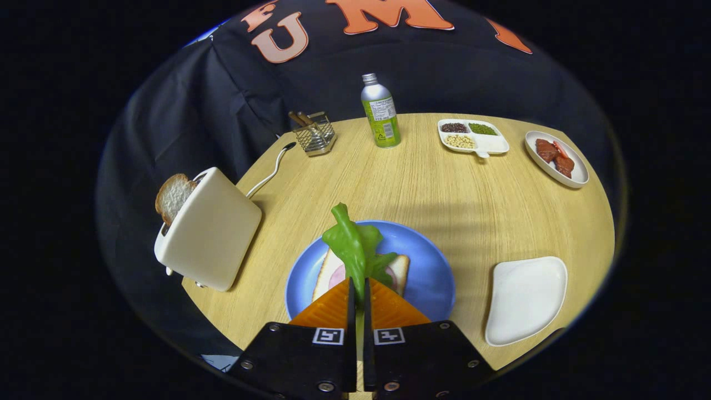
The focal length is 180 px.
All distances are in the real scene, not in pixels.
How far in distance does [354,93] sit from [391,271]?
70.8cm

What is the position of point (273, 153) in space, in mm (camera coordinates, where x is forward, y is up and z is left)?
(600, 234, 326)

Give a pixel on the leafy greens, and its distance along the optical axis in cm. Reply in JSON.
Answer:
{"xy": [353, 243], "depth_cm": 16.0}

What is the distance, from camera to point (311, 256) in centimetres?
23.8

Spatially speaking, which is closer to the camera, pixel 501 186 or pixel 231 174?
pixel 501 186

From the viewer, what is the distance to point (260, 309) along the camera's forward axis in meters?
0.220

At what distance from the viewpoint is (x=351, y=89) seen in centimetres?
56.5

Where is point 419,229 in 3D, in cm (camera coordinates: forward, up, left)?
(25.1, -3.7, -8.4)

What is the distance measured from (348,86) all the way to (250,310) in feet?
2.692

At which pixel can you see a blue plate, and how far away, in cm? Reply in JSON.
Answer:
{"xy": [425, 261], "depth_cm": 19.9}

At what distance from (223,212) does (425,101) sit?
26.69 inches

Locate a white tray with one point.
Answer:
(525,300)

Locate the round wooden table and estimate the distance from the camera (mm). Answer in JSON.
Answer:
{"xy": [444, 189], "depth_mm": 283}

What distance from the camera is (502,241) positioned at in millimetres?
194

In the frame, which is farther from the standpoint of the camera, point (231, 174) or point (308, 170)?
point (231, 174)

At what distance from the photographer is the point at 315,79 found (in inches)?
22.03

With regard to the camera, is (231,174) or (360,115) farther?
(231,174)

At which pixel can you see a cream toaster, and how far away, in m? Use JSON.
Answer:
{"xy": [214, 230], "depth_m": 0.230}

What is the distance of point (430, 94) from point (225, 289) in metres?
0.820

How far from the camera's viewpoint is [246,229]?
30.0cm

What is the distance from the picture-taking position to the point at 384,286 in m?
0.126

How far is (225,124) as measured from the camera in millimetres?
665

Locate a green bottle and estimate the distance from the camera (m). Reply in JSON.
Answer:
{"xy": [380, 114], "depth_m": 0.323}
